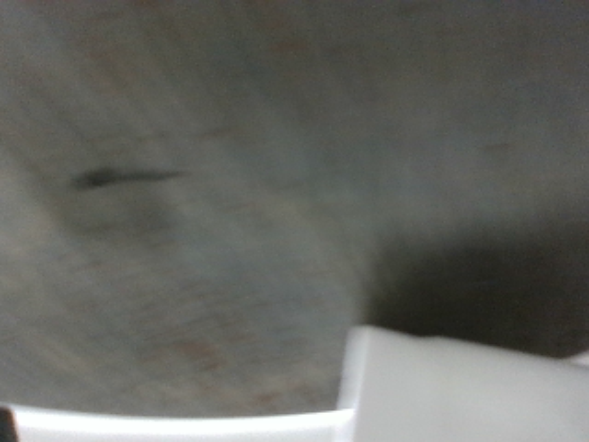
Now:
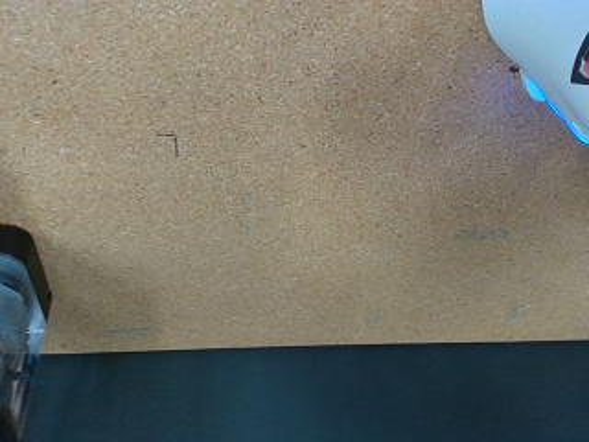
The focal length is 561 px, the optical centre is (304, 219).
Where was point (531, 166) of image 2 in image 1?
out of view
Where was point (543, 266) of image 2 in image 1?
out of view
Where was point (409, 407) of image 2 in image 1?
out of view
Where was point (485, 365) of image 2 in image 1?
out of view
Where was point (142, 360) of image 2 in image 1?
out of view
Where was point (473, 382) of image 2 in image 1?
out of view
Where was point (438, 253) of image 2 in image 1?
out of view
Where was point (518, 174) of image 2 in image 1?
out of view
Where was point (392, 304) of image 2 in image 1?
out of view
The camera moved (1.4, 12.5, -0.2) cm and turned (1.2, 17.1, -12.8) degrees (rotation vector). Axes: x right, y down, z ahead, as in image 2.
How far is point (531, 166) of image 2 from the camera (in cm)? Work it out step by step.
In image 1: out of view, so can't triangulate
Depth ≈ 47.0 cm
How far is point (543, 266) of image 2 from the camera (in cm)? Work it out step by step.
In image 1: out of view, so can't triangulate
Depth ≈ 57.9 cm
